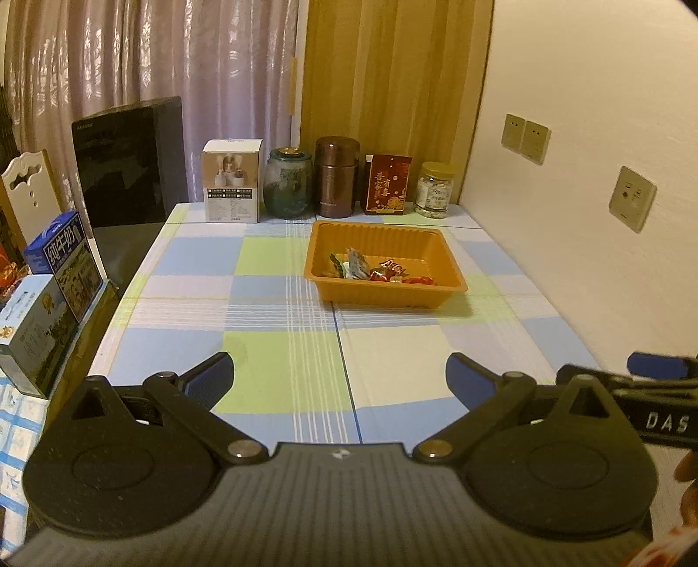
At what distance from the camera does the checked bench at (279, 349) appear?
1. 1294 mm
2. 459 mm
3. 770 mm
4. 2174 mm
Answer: 2
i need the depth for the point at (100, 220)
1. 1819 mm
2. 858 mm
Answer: 2
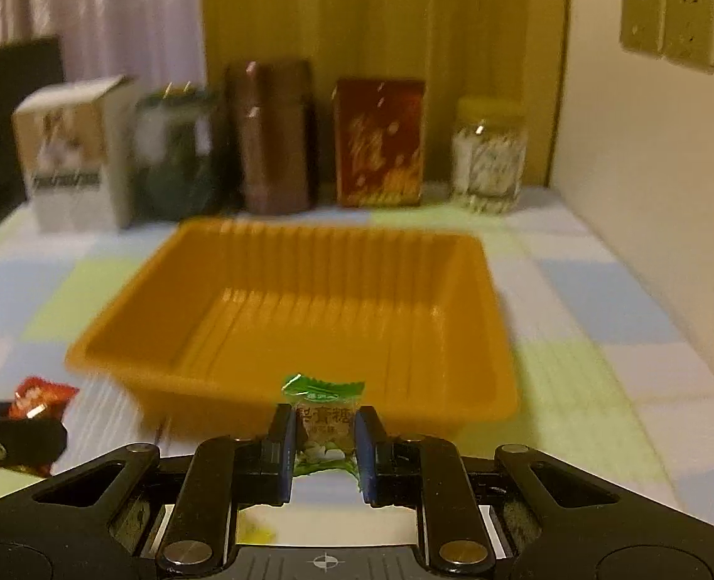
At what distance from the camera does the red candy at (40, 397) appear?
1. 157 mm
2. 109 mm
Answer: 1
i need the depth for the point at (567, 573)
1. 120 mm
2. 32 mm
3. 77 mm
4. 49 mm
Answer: 4
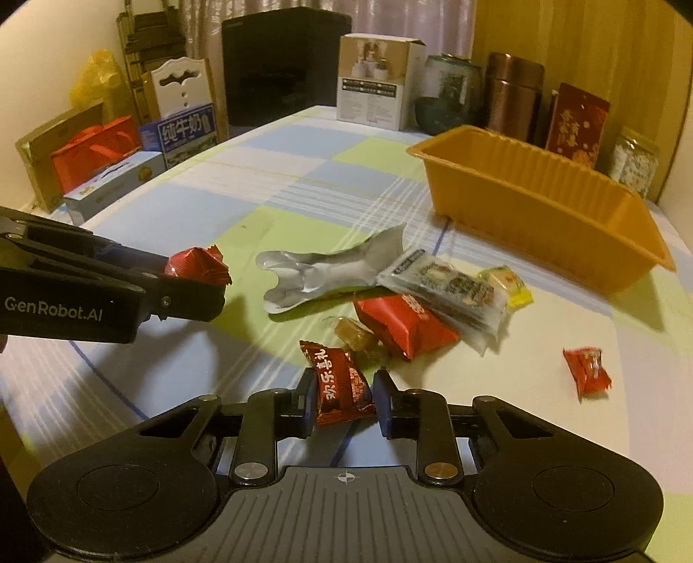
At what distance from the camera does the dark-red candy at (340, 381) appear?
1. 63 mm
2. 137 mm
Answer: 2
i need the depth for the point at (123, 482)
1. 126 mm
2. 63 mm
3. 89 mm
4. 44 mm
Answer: 4
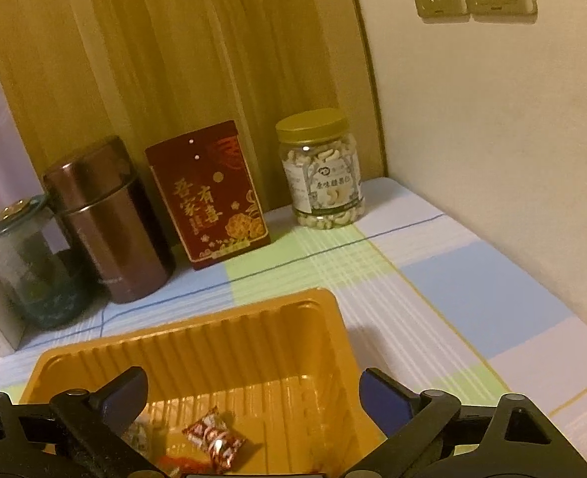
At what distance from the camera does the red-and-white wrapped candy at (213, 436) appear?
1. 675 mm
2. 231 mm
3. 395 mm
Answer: 2
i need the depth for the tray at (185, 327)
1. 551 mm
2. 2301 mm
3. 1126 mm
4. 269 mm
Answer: 4
